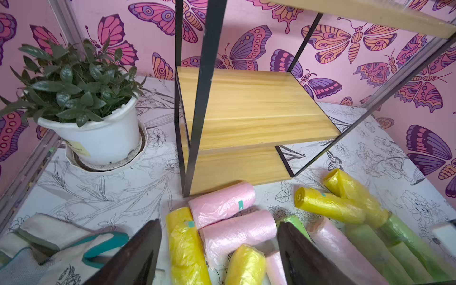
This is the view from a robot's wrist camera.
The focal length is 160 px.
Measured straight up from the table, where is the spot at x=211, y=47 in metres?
0.303

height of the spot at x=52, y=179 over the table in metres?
0.000

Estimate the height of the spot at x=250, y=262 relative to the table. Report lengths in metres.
0.051

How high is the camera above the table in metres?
0.355

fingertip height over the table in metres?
0.251

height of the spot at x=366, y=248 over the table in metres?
0.032

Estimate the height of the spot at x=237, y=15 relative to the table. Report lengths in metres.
0.216

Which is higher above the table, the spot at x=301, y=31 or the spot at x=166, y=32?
spot at x=301, y=31

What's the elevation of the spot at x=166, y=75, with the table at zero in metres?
0.000

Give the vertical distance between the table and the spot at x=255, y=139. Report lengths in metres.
0.176

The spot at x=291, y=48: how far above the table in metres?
0.161

